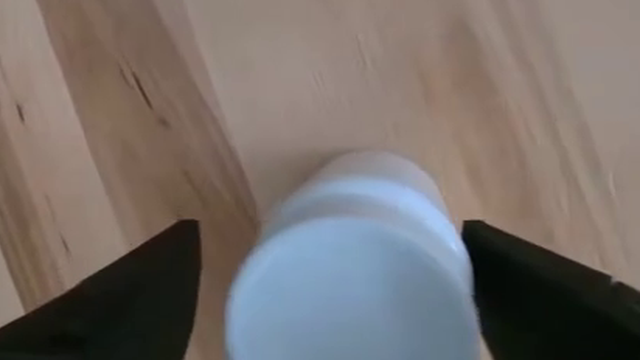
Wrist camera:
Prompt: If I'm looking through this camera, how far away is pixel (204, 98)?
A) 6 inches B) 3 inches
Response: A

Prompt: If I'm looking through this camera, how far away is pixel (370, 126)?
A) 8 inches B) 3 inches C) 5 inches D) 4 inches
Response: C

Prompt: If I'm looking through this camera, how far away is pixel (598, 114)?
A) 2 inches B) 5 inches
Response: B

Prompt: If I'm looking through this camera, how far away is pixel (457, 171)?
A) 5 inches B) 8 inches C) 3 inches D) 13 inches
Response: A

